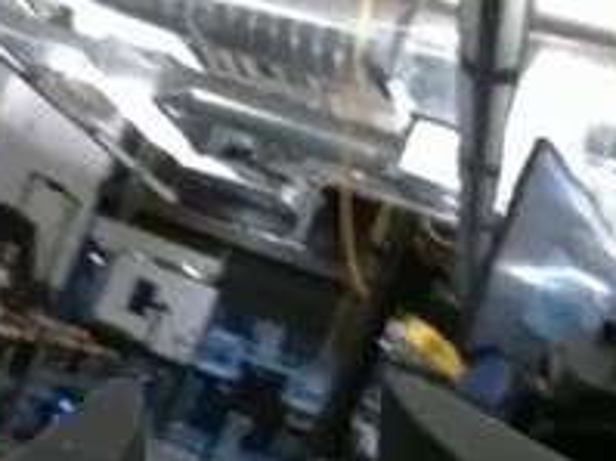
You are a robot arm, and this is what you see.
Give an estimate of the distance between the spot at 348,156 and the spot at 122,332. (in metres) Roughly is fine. 1.6
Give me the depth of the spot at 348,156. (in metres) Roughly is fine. 5.7
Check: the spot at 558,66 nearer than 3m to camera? No.
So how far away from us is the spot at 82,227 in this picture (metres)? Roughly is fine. 5.6
